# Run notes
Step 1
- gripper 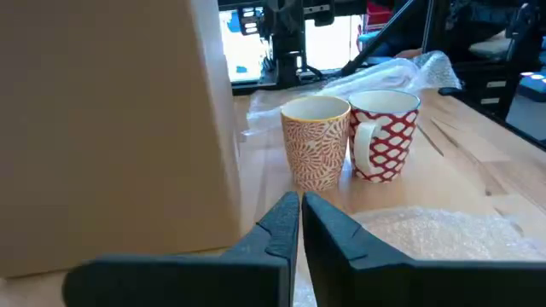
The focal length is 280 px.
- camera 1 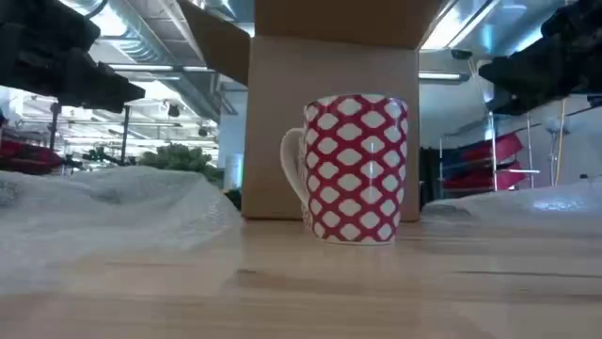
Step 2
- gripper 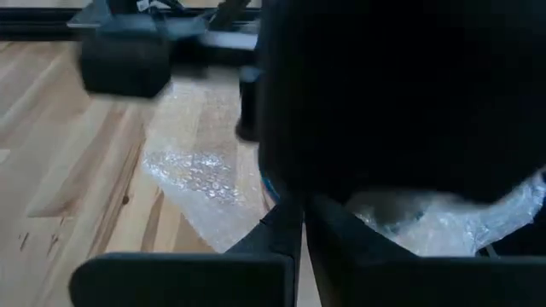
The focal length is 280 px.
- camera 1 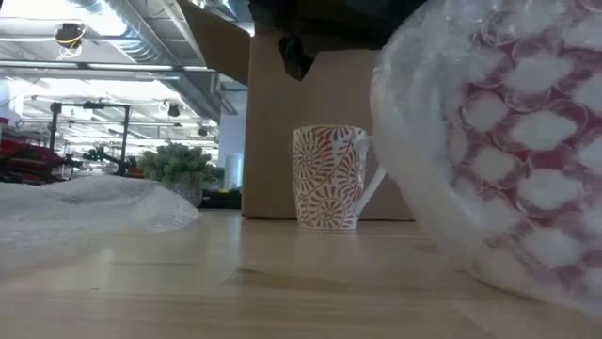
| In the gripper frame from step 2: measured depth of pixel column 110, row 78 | 0.10 meters |
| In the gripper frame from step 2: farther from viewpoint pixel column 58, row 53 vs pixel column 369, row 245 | Pixel column 58, row 53 |
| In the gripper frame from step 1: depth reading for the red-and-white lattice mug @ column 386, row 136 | 0.33 meters |
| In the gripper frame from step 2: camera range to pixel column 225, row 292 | 0.04 meters |
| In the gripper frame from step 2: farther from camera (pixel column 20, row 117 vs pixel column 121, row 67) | Pixel column 20, row 117 |
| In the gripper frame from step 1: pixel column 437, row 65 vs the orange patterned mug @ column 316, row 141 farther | Pixel column 437, row 65 |
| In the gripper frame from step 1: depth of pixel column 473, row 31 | 0.64 meters |
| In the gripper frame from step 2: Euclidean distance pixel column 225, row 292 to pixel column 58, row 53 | 0.51 meters |
